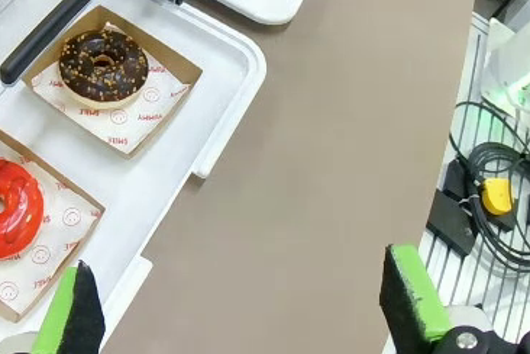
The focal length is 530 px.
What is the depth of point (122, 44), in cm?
55.0
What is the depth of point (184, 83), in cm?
57.0
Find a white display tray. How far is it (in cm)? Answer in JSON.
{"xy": [138, 187], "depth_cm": 50.1}
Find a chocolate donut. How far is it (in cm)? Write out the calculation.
Position in the image: (102, 64)
Endpoints: (60, 68), (148, 68)
Span in the image = 148 − 60 = 88 px
True span ≈ 9.1 cm
Distance = focal length × true span / span in the image = 530 × 9.1 / 88 = 54.8 cm
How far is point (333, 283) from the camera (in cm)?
49.9
